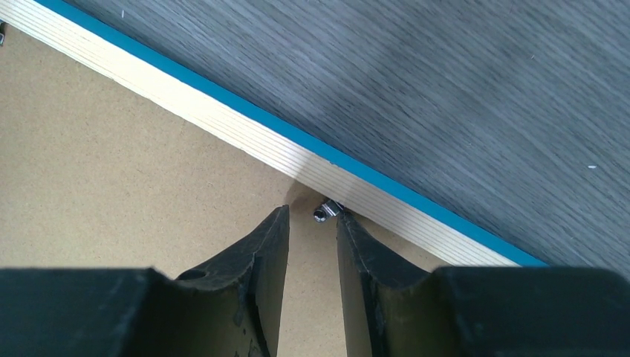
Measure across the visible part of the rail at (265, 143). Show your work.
Real size ≈ 2.1 cm
Endpoints: (257, 158), (279, 119)
Size in the image = sqrt((279 - 257)^2 + (158 - 119)^2) = 45 px
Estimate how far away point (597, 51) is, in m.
0.120
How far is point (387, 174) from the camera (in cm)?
15.1
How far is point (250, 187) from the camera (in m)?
0.161
